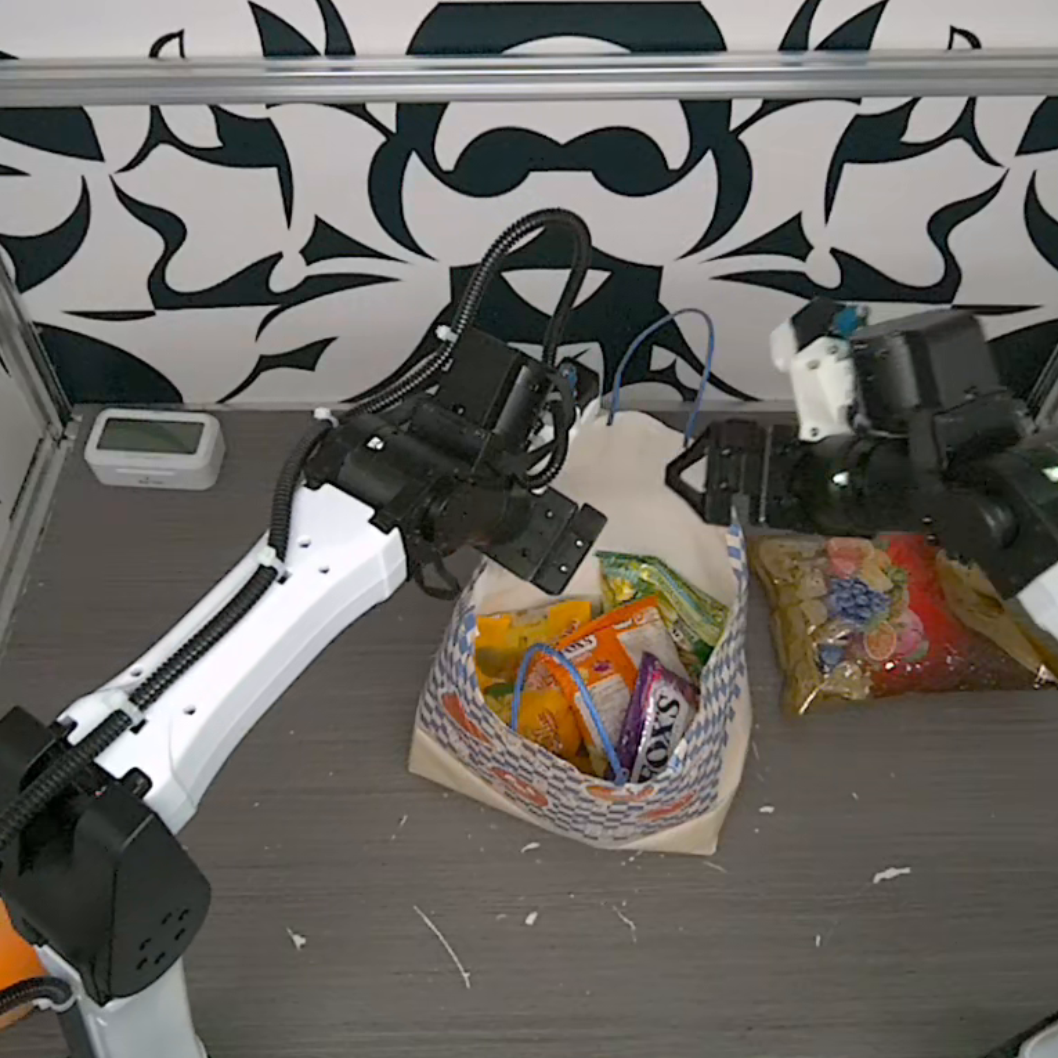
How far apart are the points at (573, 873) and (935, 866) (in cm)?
30.6
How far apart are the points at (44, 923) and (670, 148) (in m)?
0.861
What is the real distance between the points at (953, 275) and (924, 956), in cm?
70.5
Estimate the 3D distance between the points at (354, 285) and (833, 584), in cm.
59.8
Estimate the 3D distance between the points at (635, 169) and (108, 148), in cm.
51.9
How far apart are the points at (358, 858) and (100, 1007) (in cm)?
38.3
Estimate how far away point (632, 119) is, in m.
1.011
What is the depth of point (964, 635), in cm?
98.5
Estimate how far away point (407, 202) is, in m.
1.076
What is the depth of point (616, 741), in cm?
82.9
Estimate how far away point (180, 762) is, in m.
0.462
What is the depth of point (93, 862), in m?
0.441
